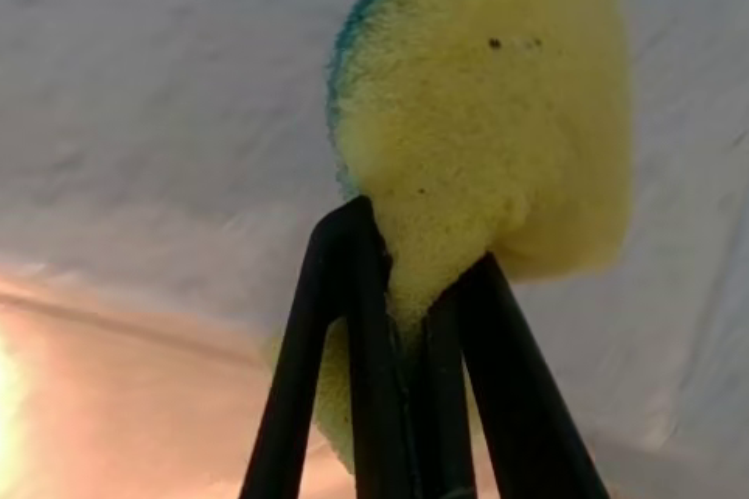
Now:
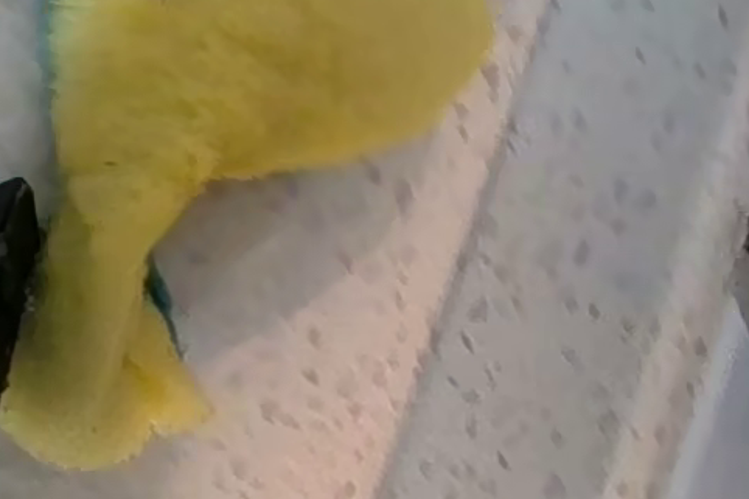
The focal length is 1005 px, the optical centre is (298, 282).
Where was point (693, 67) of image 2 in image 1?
out of view
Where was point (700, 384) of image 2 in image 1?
out of view
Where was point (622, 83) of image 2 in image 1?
out of view
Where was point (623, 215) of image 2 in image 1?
out of view
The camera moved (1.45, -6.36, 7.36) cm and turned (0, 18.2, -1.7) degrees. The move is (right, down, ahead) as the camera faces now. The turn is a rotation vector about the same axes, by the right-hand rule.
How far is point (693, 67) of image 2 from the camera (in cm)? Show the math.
In image 1: out of view, so can't triangulate
Depth ≈ 15.6 cm
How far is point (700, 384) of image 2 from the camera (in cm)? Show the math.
In image 1: out of view, so can't triangulate
Depth ≈ 15.1 cm
